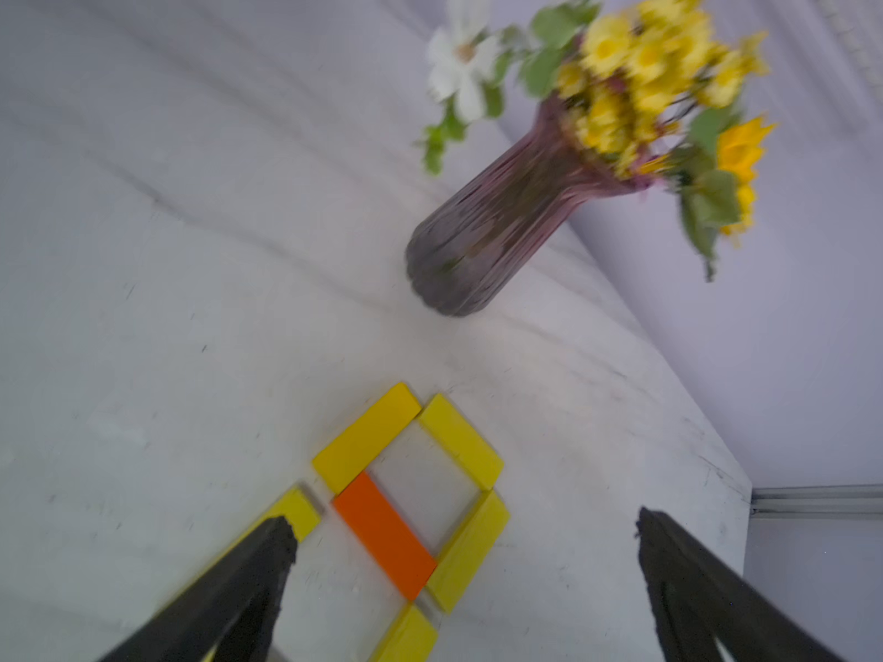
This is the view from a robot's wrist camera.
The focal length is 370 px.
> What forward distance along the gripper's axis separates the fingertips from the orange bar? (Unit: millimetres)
119
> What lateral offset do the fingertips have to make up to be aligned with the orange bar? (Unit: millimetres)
left 59
